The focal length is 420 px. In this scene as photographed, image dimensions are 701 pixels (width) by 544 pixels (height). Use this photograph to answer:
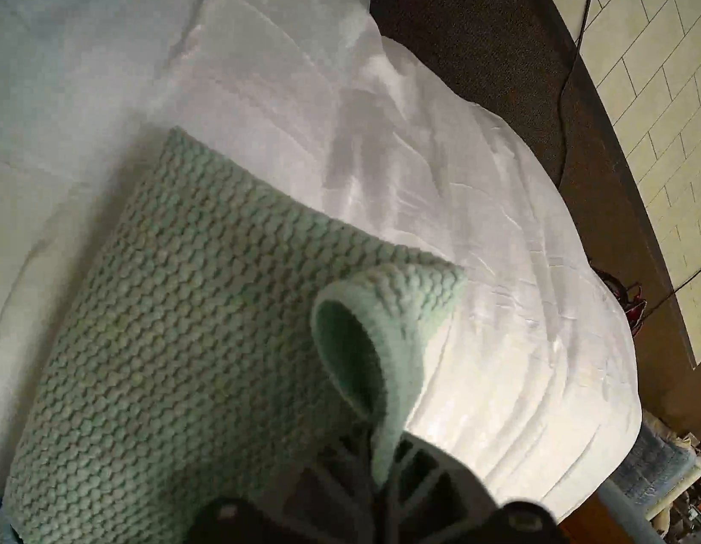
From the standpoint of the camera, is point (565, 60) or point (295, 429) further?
point (565, 60)

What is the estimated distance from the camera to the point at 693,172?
1.596 meters

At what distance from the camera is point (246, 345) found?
0.118m

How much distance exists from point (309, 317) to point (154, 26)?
0.134m

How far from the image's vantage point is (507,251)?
337 mm

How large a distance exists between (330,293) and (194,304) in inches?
1.72

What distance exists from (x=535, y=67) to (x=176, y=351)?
119.5 cm

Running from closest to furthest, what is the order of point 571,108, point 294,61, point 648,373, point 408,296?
point 408,296
point 294,61
point 571,108
point 648,373

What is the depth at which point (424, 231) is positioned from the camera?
25.5cm

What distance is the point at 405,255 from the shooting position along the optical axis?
0.384 ft

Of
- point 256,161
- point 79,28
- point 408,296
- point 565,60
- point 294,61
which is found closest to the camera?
point 408,296

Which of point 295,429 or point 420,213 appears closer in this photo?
point 295,429

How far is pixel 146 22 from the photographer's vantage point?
15.5cm

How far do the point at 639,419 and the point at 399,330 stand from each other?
2.527ft

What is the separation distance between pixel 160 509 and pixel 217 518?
5.8 centimetres

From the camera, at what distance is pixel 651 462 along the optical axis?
2.583 metres

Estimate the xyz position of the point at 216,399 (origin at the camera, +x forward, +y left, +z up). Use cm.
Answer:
(11.6, 3.9, -3.6)

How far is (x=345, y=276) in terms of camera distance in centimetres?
11.7

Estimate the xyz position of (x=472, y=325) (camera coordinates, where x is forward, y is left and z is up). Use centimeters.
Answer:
(27.3, -8.2, -3.5)

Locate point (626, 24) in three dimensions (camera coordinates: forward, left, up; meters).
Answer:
(1.056, -0.775, 0.720)

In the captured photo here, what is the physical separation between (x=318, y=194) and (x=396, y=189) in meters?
0.073

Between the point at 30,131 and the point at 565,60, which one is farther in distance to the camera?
the point at 565,60

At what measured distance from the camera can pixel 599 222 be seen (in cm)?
152.4
